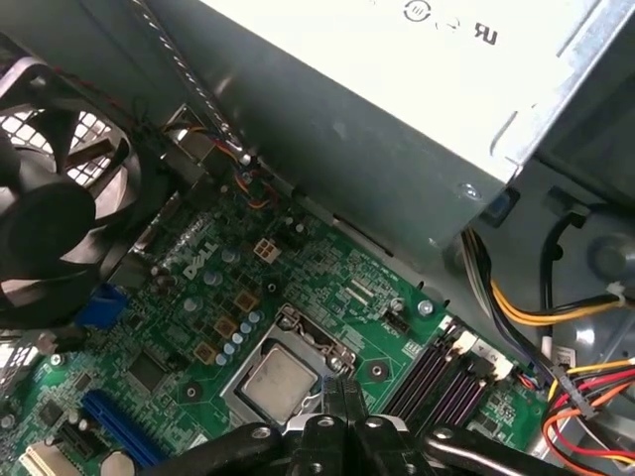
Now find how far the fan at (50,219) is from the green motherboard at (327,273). 13.7cm.
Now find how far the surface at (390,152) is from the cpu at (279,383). 15.2cm.
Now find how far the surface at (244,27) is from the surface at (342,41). 2.7cm.
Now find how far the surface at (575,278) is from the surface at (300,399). 16.9cm.
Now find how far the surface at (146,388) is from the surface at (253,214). 11.9cm.
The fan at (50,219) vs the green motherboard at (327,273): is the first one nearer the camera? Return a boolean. True
